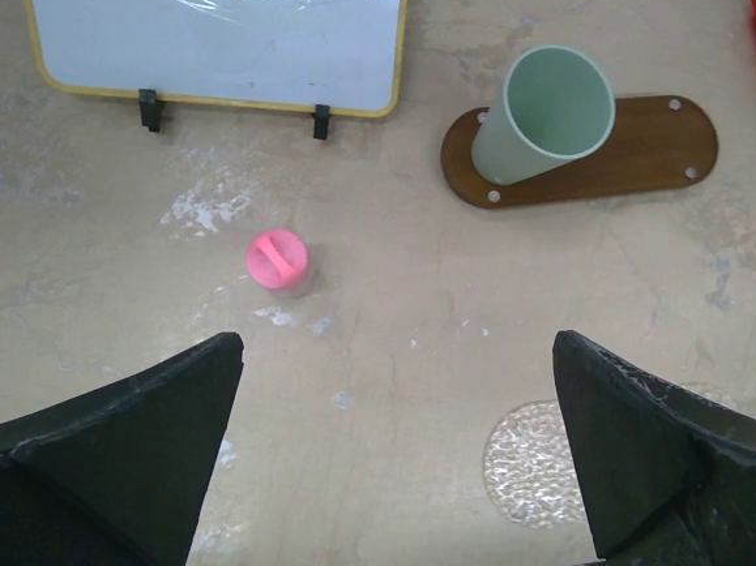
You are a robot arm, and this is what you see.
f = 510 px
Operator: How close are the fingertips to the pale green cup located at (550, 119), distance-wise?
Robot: Approximately 33.5 centimetres
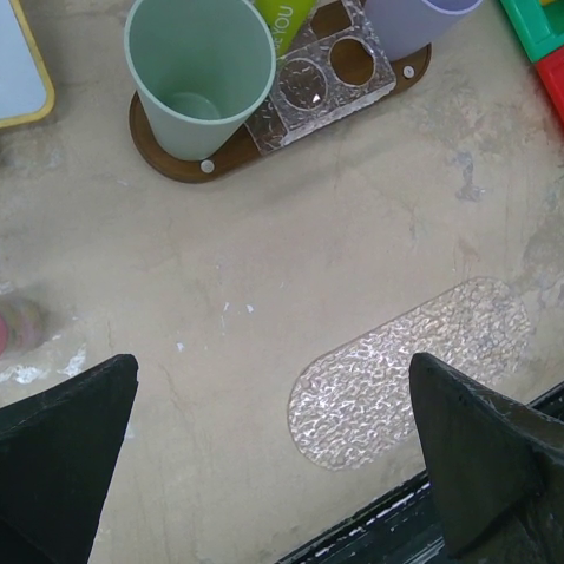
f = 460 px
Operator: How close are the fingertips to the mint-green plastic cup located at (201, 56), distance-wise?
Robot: Approximately 27.4 centimetres
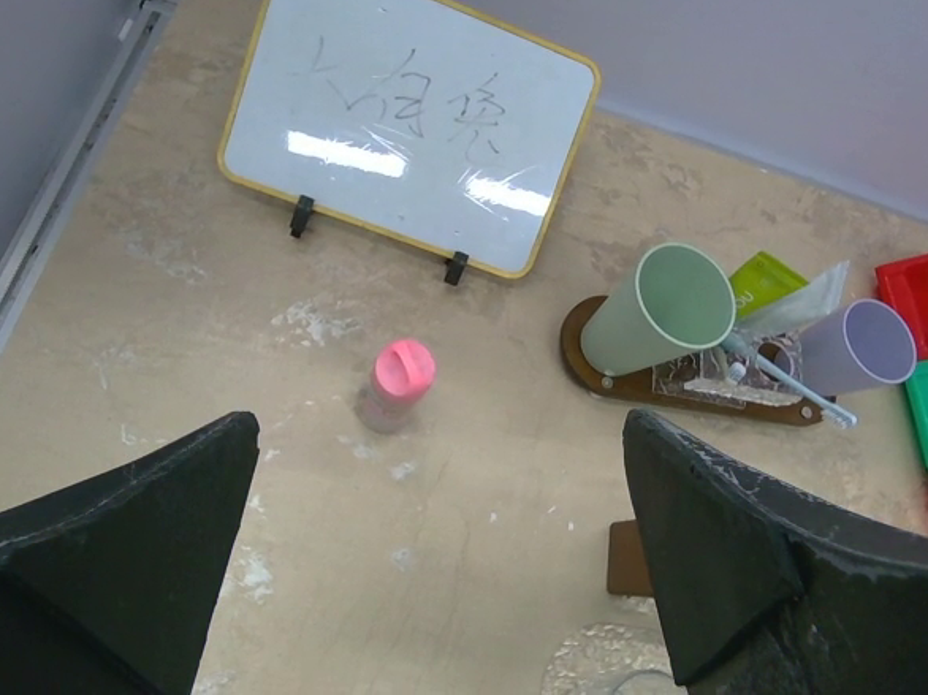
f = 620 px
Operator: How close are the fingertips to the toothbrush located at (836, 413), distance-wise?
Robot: Approximately 44.3 centimetres
